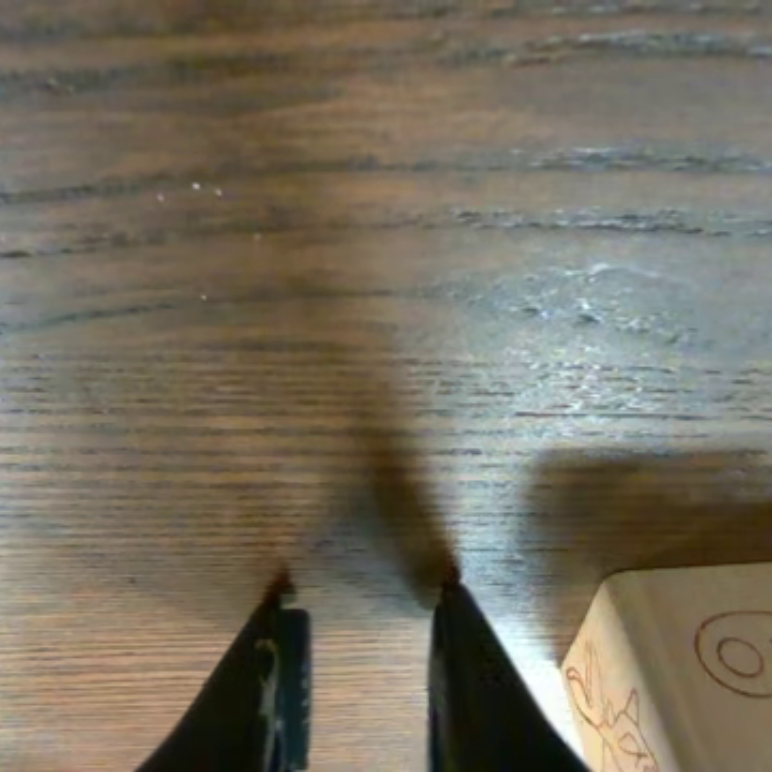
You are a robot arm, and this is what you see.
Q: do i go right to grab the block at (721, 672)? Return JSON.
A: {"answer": true}
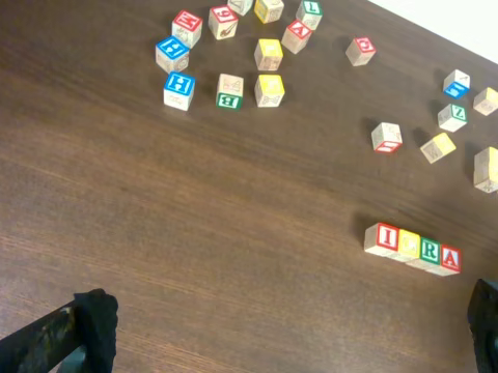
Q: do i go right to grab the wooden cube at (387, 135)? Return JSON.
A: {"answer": true}
